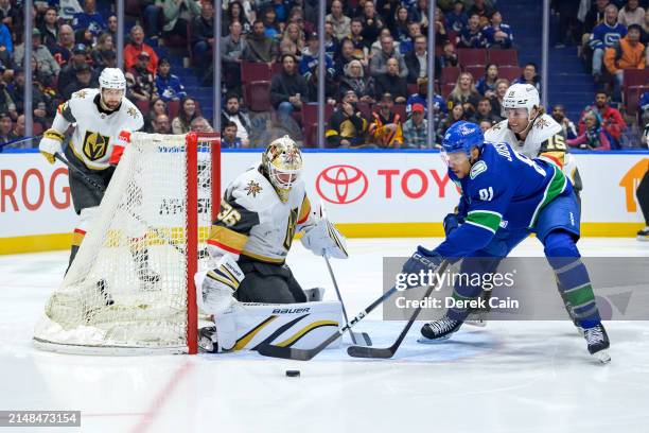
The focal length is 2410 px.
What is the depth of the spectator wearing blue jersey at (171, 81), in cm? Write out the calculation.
Edge pixels: (160, 61), (184, 97)
Physical span ≈ 33.1 cm
Span in the image = √((184 - 160)² + (97 - 61)²) = 43 px
Distance from the camera = focal length × physical span / span in the image = 2410 × 33.1 / 43 = 1855.1 cm
